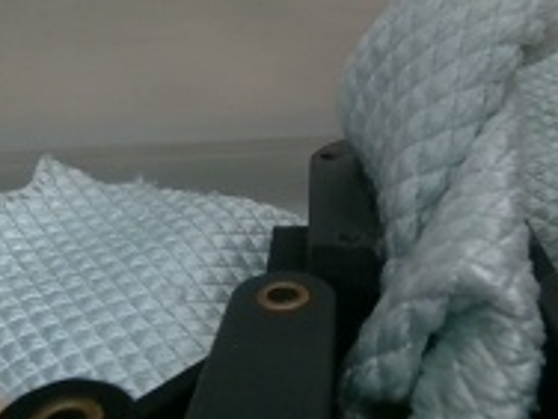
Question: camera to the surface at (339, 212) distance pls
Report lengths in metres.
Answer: Roughly 0.083 m.

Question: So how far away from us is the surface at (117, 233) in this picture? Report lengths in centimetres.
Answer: Approximately 9.8 cm.

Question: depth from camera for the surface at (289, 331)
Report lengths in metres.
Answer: 0.067 m.

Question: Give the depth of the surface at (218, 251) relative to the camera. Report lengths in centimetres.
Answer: Approximately 9.6 cm.

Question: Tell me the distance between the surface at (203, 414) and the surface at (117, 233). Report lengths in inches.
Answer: Around 1.9 in.

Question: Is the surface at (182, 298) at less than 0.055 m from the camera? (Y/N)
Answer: N

